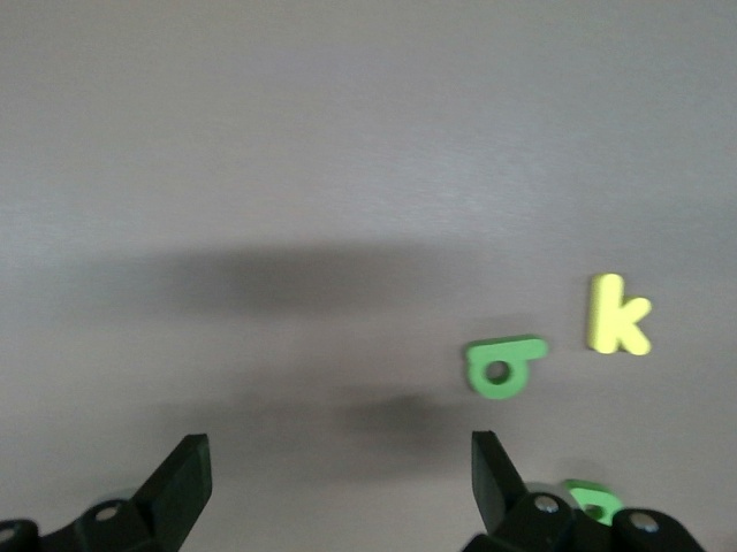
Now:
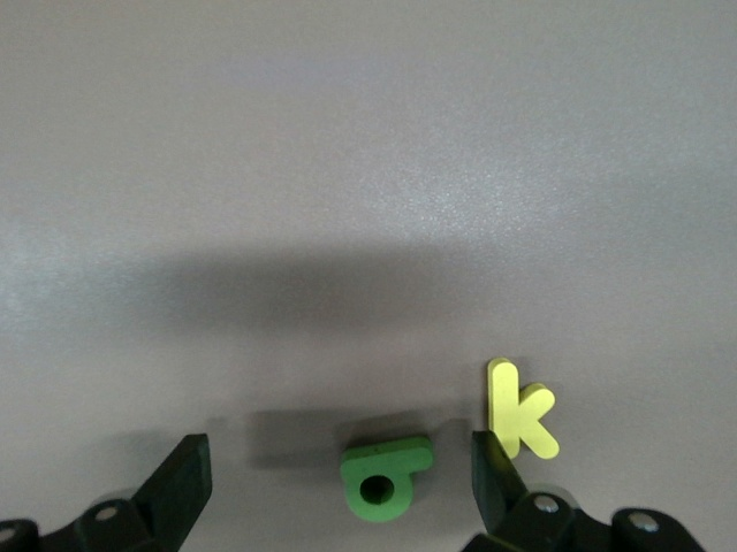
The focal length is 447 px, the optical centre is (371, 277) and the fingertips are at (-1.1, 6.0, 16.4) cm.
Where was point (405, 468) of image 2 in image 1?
[522, 356]
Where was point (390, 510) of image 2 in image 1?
[509, 389]
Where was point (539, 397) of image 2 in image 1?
[638, 303]
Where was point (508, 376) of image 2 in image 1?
[614, 285]
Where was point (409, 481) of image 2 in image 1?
[525, 366]
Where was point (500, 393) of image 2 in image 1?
[605, 299]
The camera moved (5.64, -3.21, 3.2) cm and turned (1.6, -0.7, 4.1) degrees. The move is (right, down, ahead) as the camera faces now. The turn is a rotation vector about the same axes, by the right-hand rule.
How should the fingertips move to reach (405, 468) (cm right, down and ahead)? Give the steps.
Match in image 1: (522, 356)
Lens distortion: small
Corrected for the turn = (522, 356) rotated by (-1.6, 0.7, -4.1) degrees = (535, 358)
Disparity in x = 535 − 405 = 130 px
Pixels from centre = 535 − 371 = 164 px
Depth = (focal length × move right − pixels from centre × move ahead) / disparity = (447 × 5.64 − 164 × 3.2) / 130 = (2521.08 − 524.8) / 130 = 1996.28 / 130 = 15.4 cm
Right of the camera = (x − centre x) × depth / focal length = (405 − 371) × 15.4 / 447 = 1.2 cm
Down from the camera = (y − centre y) × depth / focal length = (468 − 277) × 15.4 / 447 = 6.6 cm
From the fingertips = (right, down, depth) − fingertips = (1.2, 6.6, 15.4) − (-1.1, 6.0, 16.4) = (2.3, 0.6, -1.0) cm
Would closing now pinch that exact spot? maybe
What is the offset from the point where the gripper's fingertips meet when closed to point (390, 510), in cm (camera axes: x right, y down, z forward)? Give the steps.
Match in image 1: (509, 389)
Lens distortion: small
Corrected for the turn = (509, 389) rotated by (-1.6, 0.7, -4.1) degrees = (524, 392)
Disparity in x = 524 − 390 = 134 px
Pixels from centre = 524 − 371 = 153 px
Depth = (focal length × move right − pixels from centre × move ahead) / disparity = (447 × 5.64 − 153 × 3.2) / 134 = (2521.08 − 489.6) / 134 = 2031.48 / 134 = 15.2 cm
Right of the camera = (x − centre x) × depth / focal length = (390 − 371) × 15.2 / 447 = 0.6 cm
Down from the camera = (y − centre y) × depth / focal length = (510 − 277) × 15.2 / 447 = 7.9 cm
From the fingertips = (right, down, depth) − fingertips = (0.6, 7.9, 15.2) − (-1.1, 6.0, 16.4) = (1.7, 1.9, -1.2) cm
Would closing now pinch that exact spot? no
